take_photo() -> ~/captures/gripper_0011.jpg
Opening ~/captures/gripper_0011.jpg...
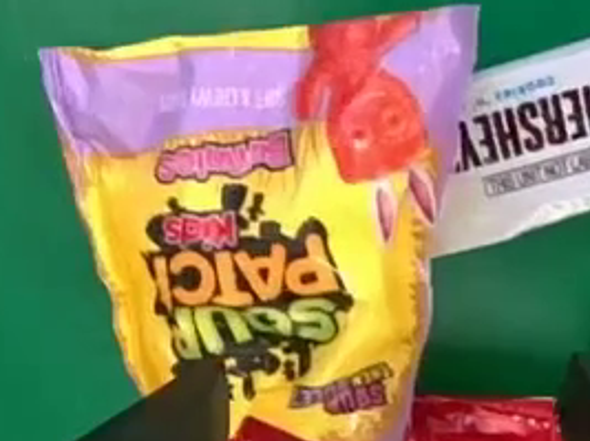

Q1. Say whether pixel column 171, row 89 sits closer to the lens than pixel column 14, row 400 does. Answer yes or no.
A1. yes

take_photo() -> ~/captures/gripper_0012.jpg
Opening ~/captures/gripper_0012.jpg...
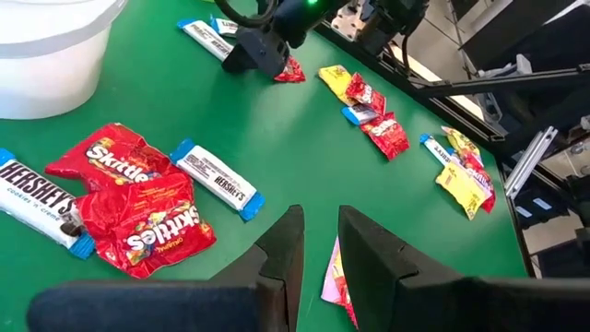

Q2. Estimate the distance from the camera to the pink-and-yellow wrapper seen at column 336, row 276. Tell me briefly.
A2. It's 28.1 cm away.

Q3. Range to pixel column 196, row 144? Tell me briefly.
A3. I'd estimate 28.3 cm.

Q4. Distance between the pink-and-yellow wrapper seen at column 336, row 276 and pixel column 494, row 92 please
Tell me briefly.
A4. roughly 48.4 cm

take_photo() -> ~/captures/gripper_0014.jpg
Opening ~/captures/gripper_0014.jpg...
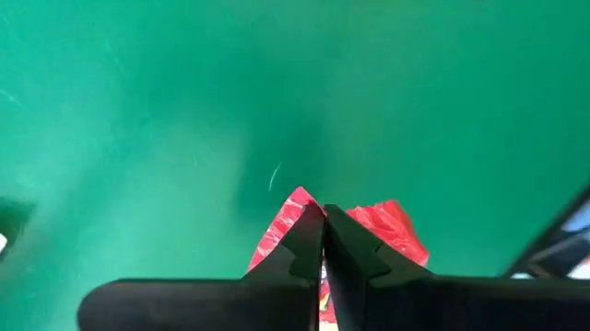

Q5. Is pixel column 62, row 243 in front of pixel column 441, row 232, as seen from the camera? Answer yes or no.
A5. yes

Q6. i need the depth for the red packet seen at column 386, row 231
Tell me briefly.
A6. The depth is 11.9 cm.

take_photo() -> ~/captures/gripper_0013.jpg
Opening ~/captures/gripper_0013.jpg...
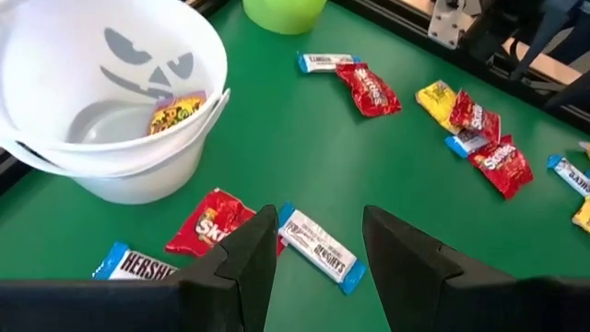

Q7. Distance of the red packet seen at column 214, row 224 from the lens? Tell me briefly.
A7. Estimated at 25.7 cm.

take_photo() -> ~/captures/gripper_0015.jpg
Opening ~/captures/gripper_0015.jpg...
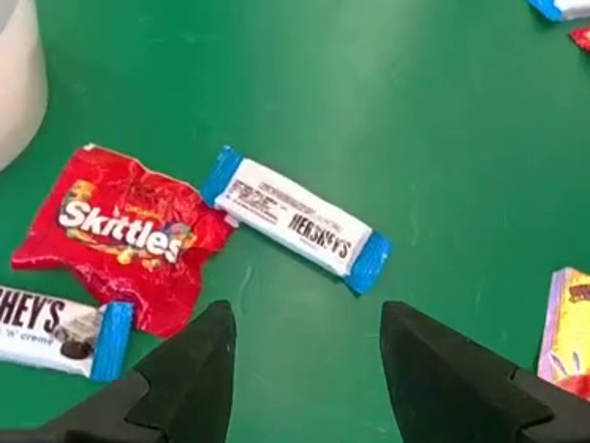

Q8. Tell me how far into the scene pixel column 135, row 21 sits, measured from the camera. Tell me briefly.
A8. Looks like 28.3 cm.

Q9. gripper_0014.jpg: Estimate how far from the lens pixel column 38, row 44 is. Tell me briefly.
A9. The depth is 11.2 cm.

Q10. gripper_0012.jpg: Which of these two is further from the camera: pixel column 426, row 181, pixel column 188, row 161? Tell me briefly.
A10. Pixel column 426, row 181, by depth.

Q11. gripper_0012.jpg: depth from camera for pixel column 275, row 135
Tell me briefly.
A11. I'd say 35.4 cm.

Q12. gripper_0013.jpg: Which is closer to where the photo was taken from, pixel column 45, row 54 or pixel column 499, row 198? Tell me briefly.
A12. Pixel column 45, row 54.

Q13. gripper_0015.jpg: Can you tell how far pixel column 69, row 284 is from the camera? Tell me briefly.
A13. Close to 22.1 cm.

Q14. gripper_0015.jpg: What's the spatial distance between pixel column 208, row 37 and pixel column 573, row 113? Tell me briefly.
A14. approx 21.9 cm

